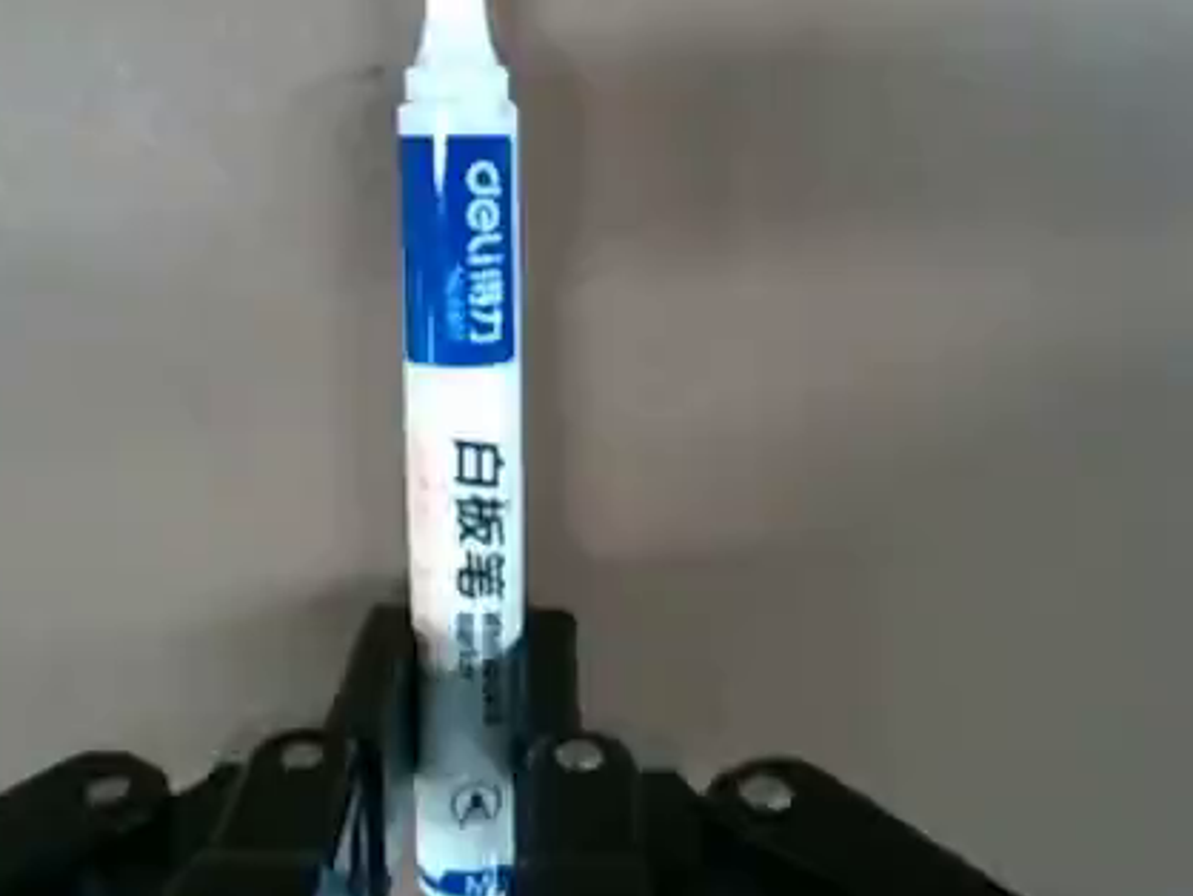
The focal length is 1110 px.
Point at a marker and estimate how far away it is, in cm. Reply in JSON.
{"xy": [460, 209], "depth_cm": 12.7}
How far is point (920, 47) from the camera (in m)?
0.150
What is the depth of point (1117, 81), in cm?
15.0
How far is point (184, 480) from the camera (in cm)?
16.2
